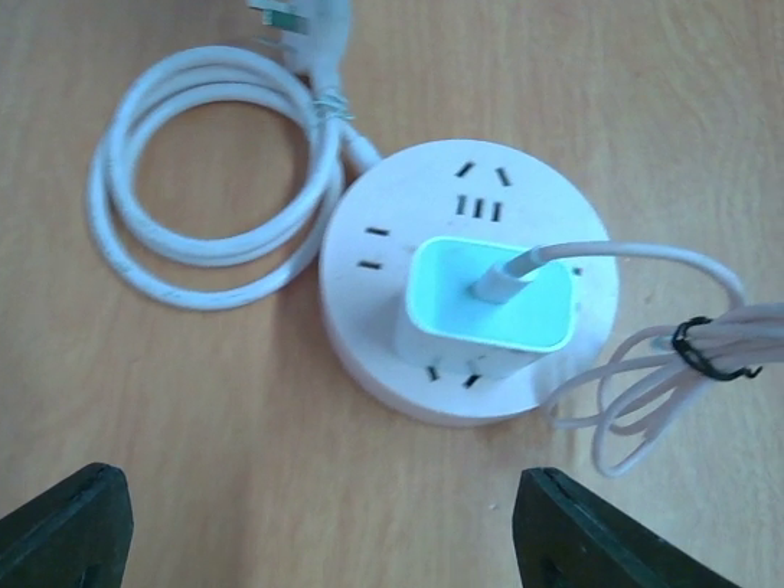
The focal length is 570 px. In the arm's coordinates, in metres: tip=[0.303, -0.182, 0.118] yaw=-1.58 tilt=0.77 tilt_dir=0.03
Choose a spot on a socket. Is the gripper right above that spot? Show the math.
Socket: pixel (371, 291)
Spot straight below the gripper: (336, 492)
Error right in the picture: about 0.012 m
Error up in the picture: about 0.064 m
Picture right, in the arm's axes = (cos(yaw), sin(yaw)) = (cos(-1.58), sin(-1.58)) = (-0.009, -1.000)
Picture up, in the arm's axes = (-sin(yaw), cos(yaw)) = (1.000, -0.009)
Move = error right * picture right + error up * picture up = 0.012 * (-0.009, -1.000) + 0.064 * (1.000, -0.009) = (0.064, -0.013) m
Goal = tip + move = (0.303, -0.182) + (0.064, -0.013) = (0.367, -0.195) m
Distance to move = sqrt(0.064^2 + (-0.013)^2) = 0.065 m
Lined up (within 0.02 m)? 0.065 >= 0.02, so no
